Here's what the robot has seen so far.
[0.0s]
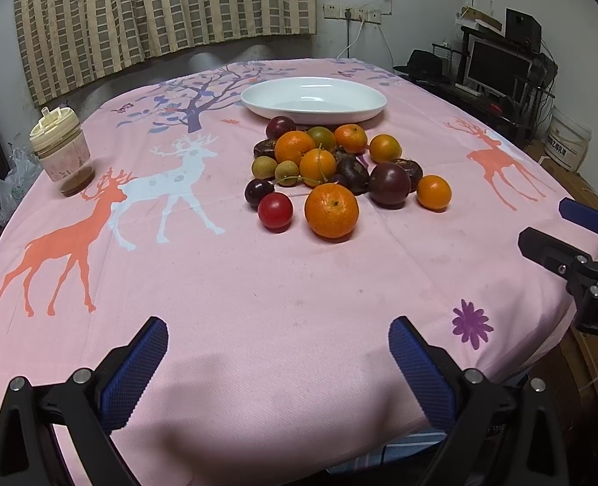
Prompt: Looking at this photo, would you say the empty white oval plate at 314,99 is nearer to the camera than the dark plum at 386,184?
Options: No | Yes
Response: No

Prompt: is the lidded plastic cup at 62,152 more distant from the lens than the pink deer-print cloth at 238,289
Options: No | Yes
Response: Yes

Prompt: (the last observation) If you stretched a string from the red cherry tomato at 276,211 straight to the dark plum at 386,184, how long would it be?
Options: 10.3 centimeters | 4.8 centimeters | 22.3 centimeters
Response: 10.3 centimeters

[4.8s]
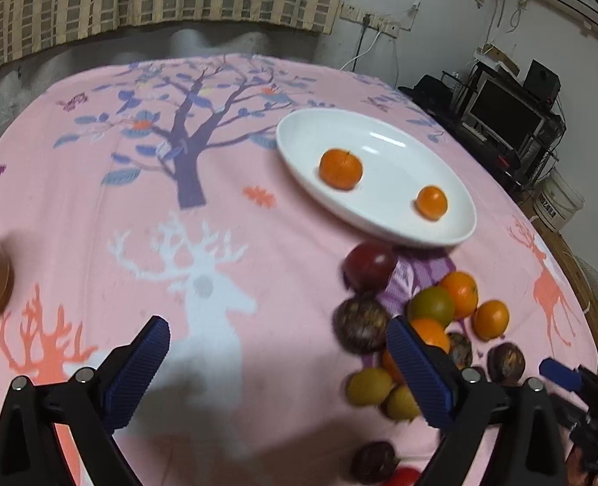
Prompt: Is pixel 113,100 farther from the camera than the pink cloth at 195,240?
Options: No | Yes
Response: Yes

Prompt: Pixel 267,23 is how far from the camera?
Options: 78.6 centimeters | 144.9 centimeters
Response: 78.6 centimeters

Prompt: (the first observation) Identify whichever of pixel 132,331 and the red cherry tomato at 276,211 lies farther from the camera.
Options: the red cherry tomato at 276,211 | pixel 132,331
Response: the red cherry tomato at 276,211

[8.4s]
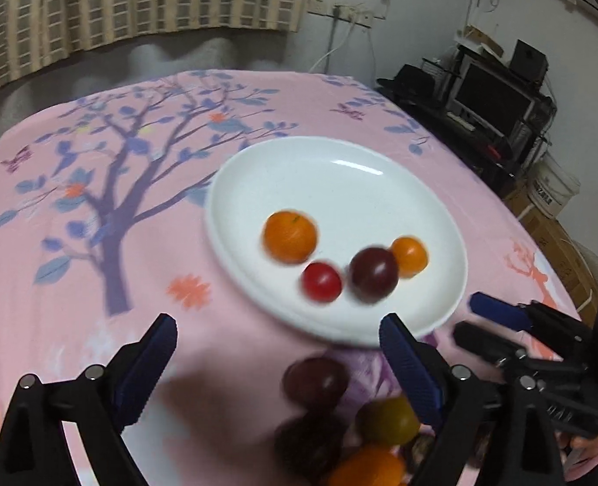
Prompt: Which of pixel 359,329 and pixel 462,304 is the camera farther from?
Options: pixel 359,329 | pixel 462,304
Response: pixel 462,304

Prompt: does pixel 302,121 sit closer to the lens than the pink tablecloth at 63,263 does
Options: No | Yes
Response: No

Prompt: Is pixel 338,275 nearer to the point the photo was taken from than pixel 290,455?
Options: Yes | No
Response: No

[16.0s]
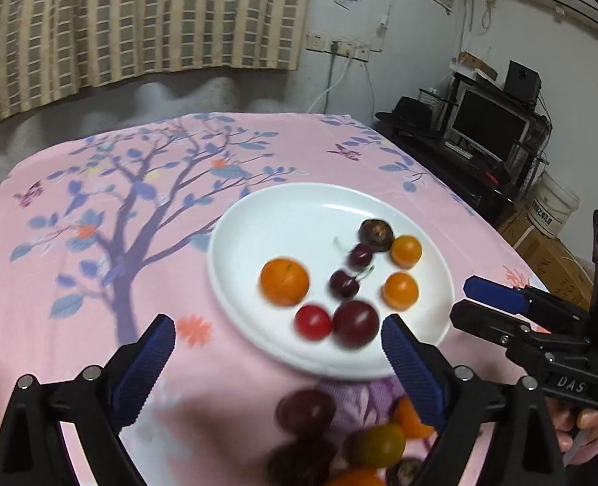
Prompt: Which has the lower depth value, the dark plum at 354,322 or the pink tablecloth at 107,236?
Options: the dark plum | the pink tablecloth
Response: the dark plum

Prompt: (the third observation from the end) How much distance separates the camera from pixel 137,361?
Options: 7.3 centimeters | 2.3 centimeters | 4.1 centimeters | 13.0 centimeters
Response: 7.3 centimeters

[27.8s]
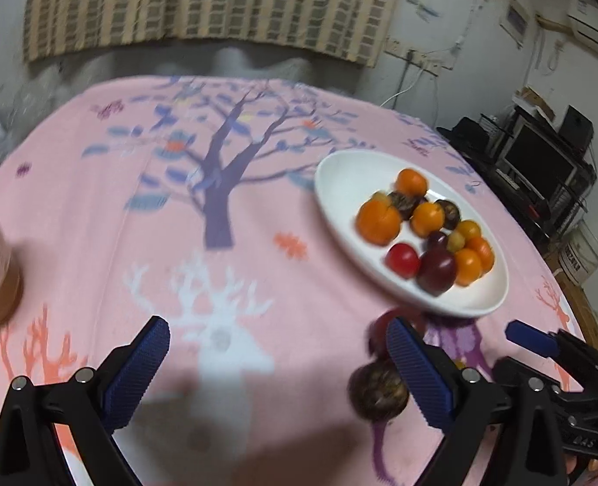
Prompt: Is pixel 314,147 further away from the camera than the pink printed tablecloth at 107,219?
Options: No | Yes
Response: Yes

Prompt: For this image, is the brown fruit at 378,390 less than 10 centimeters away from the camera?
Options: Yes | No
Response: No

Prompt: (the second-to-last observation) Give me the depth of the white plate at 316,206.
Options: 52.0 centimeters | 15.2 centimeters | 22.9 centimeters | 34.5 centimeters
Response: 34.5 centimeters

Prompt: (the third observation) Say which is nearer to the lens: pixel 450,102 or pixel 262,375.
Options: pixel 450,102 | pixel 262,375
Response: pixel 262,375

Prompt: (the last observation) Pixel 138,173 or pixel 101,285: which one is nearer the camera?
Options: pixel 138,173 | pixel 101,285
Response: pixel 101,285

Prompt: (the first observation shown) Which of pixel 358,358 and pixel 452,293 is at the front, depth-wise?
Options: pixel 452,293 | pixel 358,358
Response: pixel 358,358

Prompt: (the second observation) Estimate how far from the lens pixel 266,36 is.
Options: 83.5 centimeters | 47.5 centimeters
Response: 83.5 centimeters

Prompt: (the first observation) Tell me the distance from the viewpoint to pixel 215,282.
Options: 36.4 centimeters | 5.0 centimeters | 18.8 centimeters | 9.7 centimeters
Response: 18.8 centimeters

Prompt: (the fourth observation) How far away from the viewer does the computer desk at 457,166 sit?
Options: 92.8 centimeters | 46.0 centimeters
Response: 92.8 centimeters

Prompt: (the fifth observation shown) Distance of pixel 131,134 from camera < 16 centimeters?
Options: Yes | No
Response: No

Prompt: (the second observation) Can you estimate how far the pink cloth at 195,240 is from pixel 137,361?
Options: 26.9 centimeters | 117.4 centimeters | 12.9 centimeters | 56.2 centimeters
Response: 12.9 centimeters

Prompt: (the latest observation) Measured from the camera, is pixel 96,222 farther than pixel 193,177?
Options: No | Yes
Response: No

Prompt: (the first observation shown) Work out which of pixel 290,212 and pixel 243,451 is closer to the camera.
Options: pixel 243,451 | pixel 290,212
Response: pixel 243,451

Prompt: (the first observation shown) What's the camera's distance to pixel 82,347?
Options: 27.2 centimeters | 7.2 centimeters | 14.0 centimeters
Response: 14.0 centimeters

